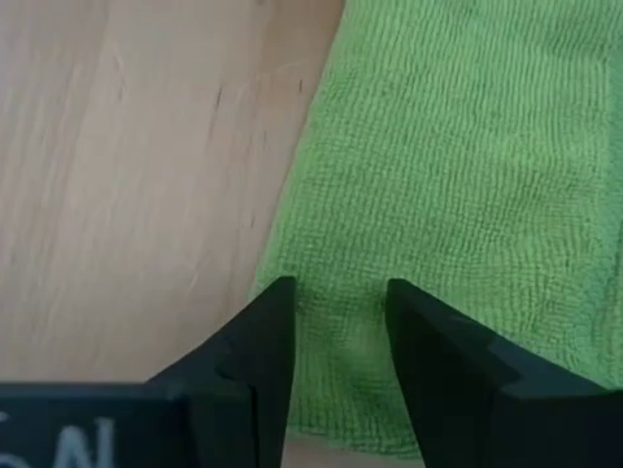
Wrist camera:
Which one is closer to the lens, the point at column 482, row 377 or the point at column 296, row 277, in this image? Answer: the point at column 482, row 377
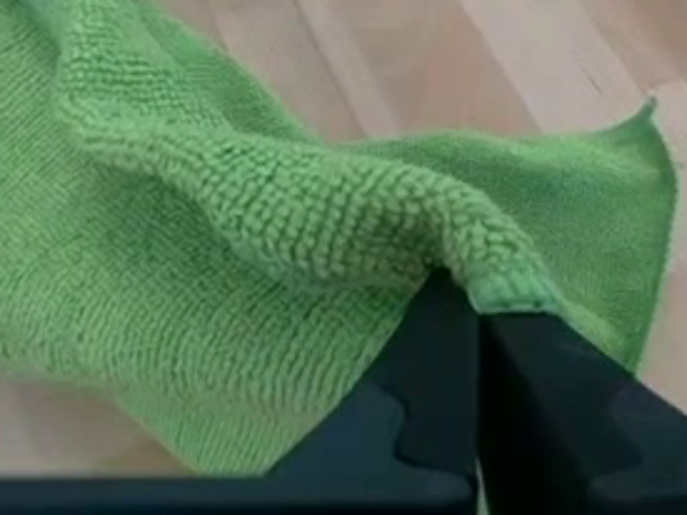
Which one is closer to the lens, the point at column 553, row 203 or the point at column 645, row 416, in this image? Answer: the point at column 645, row 416
